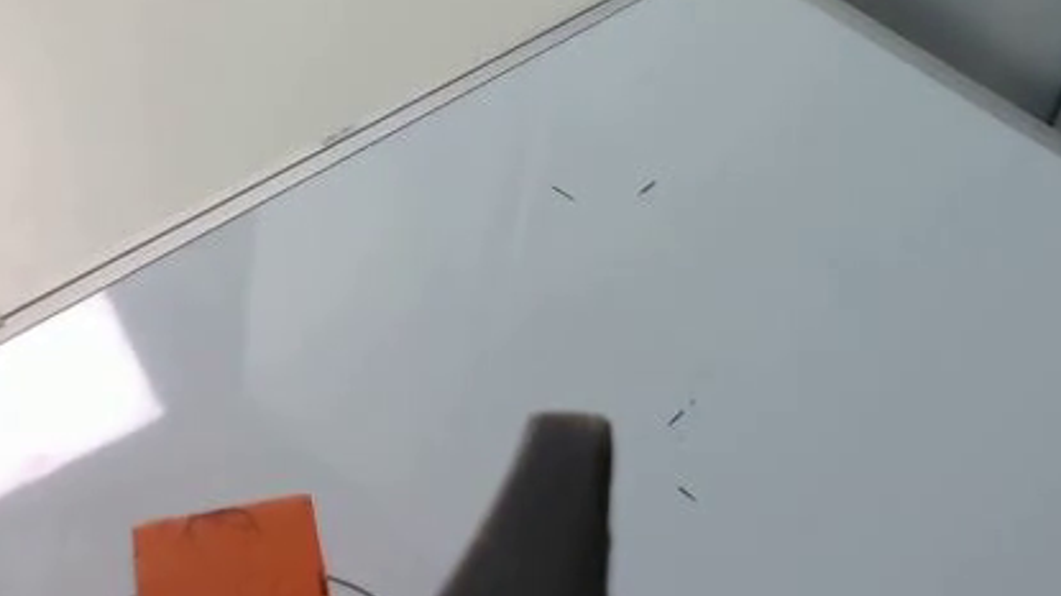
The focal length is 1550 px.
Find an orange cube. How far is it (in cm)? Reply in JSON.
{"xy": [231, 576], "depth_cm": 43.6}
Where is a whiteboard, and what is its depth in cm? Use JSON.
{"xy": [926, 384], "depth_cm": 67.1}
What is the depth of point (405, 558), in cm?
56.7
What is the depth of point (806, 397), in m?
0.655
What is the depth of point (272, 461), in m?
0.590
